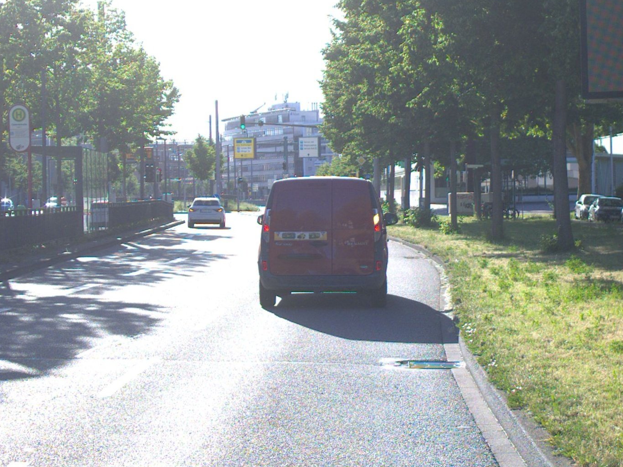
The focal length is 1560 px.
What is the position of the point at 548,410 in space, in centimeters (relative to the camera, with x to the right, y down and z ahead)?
(157, 117, 1036)

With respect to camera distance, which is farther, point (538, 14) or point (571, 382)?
point (538, 14)

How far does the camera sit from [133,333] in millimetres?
17793

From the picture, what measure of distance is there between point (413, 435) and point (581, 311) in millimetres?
7435

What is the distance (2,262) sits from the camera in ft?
97.5

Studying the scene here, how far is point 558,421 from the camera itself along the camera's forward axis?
32.8 ft

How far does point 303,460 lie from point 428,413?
2502mm

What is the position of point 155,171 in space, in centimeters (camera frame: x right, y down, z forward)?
(-744, -292, 7411)

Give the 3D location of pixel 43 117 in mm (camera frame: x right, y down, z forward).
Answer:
(-6667, -2866, 38796)

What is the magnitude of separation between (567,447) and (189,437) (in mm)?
2577

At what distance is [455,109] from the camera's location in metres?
45.8

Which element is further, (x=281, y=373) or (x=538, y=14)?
(x=538, y=14)

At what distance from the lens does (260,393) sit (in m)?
12.6

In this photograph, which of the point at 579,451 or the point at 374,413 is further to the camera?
the point at 374,413

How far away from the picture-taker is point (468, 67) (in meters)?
37.7

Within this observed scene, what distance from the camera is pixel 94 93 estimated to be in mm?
45169

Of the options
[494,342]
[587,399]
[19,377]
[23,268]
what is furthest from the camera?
[23,268]

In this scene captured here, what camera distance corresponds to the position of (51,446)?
9.81 meters

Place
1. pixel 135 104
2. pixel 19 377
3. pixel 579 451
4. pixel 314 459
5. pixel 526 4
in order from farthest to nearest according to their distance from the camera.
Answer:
pixel 135 104
pixel 526 4
pixel 19 377
pixel 314 459
pixel 579 451

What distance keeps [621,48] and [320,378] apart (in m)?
7.33

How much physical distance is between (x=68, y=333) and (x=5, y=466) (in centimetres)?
850

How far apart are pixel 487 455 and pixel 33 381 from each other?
16.0 feet

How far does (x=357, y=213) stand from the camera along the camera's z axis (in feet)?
66.6
